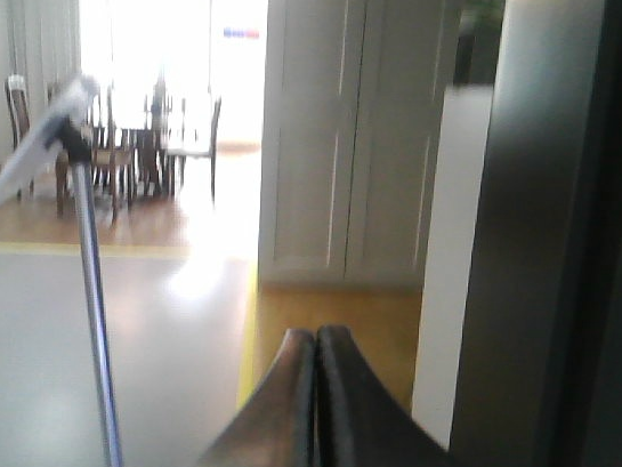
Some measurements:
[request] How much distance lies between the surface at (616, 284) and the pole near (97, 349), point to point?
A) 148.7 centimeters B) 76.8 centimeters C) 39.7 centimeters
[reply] B)
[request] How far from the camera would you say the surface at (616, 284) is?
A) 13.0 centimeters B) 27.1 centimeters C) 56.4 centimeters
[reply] B)
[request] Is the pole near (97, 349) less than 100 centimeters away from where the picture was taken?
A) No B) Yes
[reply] B)
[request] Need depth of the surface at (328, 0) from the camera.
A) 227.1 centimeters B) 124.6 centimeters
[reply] A)
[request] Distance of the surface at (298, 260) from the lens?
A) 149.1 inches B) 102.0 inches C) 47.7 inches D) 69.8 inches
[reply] B)
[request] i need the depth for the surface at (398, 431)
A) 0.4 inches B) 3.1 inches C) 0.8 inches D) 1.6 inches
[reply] B)
